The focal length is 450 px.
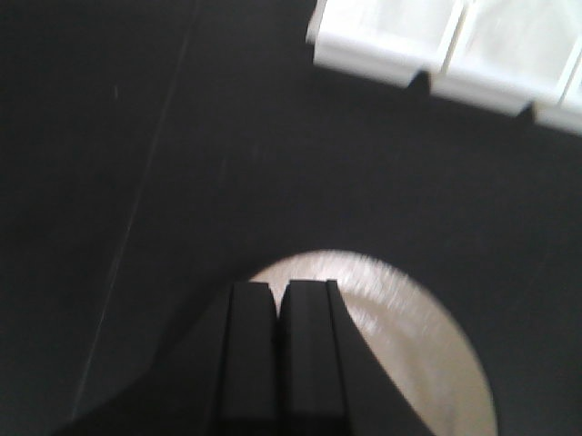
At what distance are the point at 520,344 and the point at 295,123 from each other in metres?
0.317

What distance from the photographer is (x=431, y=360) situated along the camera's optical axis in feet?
1.172

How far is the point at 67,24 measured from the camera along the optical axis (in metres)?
0.496

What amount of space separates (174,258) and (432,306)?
0.220m

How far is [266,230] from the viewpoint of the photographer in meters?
0.424

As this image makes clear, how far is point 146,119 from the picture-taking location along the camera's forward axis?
456 millimetres

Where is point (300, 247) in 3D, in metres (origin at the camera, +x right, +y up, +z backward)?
(0.021, -0.046, -0.423)

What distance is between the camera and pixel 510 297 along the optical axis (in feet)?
1.495

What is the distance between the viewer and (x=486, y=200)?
51.6 centimetres

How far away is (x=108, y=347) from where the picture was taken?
34.1cm

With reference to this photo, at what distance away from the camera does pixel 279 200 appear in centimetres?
44.5

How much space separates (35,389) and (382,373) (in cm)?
31.5

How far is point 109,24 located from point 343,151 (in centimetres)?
29.8

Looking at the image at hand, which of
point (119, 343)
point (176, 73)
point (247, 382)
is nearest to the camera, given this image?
point (247, 382)

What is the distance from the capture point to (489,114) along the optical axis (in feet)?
1.964

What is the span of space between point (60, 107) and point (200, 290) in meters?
0.227

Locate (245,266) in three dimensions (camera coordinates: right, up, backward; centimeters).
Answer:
(-3.0, -6.0, -39.9)

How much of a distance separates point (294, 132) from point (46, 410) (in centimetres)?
33.6

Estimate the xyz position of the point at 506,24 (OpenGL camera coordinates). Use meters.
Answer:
(0.278, 0.213, -0.551)

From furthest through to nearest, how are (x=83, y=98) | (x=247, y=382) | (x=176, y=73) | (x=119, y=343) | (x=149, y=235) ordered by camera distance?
1. (x=176, y=73)
2. (x=83, y=98)
3. (x=149, y=235)
4. (x=119, y=343)
5. (x=247, y=382)

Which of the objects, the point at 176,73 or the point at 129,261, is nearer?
the point at 129,261

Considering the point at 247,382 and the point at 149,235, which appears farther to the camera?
the point at 149,235

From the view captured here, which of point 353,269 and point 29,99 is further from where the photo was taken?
point 29,99
